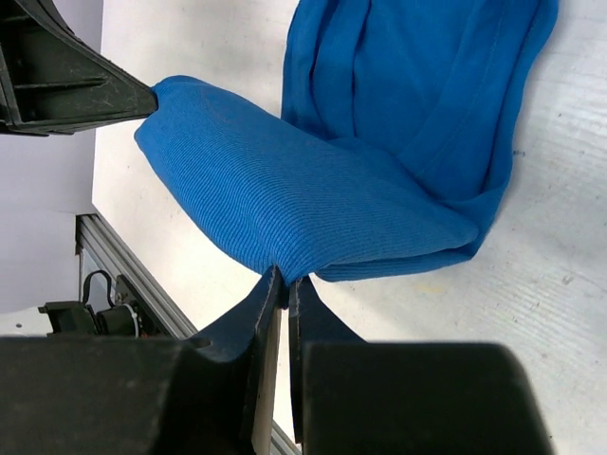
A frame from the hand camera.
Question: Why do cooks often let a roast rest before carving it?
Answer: Resting helps the meat hold on to its juices when it is cut.

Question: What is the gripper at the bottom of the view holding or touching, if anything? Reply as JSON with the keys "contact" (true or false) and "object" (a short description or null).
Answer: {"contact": true, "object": "blue ribbed fabric"}

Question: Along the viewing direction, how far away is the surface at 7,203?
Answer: 0.695 meters

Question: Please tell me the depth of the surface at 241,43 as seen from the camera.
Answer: 0.380 meters

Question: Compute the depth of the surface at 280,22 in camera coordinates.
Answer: 0.339 meters

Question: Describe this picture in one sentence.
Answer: Black gripper fingers pinch a piece of blue ribbed fabric above a pale, speckled table, while another black gripper tip touches the fabric from the upper left.

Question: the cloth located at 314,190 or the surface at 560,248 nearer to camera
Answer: the cloth located at 314,190

